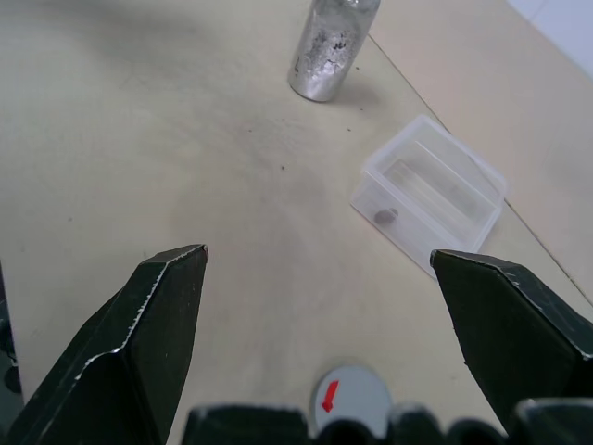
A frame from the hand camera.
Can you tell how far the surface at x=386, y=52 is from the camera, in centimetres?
It's 43.9 centimetres away.
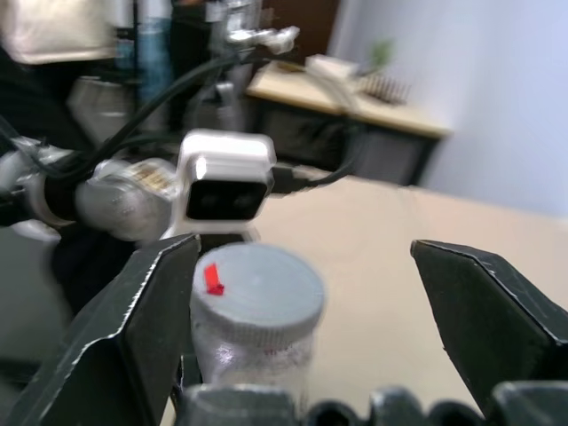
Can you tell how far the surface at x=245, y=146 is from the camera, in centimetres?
It's 18.1 centimetres away.
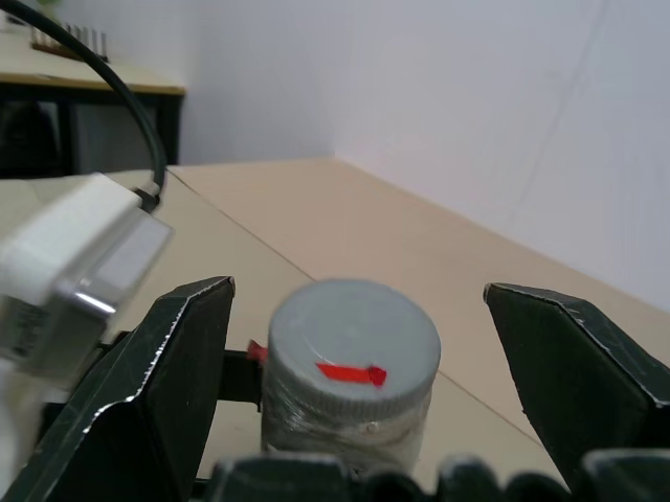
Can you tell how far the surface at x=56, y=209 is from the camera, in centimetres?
It's 10.3 centimetres away.
